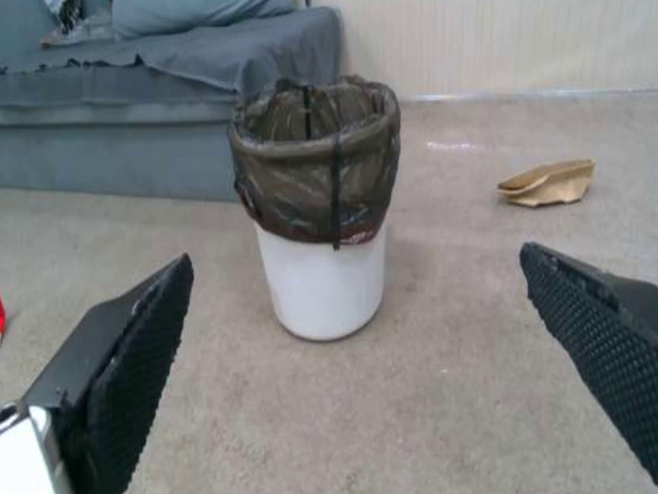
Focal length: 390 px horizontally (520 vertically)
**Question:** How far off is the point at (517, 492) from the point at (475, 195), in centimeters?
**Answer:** 56.0 centimeters

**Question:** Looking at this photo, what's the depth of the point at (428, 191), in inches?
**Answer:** 34.8 inches

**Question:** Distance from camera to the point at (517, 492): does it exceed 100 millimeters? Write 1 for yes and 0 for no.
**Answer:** 1

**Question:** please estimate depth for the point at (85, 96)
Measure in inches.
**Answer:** 38.9 inches

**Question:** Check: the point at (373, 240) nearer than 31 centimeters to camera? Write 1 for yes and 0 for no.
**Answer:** 0

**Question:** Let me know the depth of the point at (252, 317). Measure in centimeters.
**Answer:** 61.2 centimeters

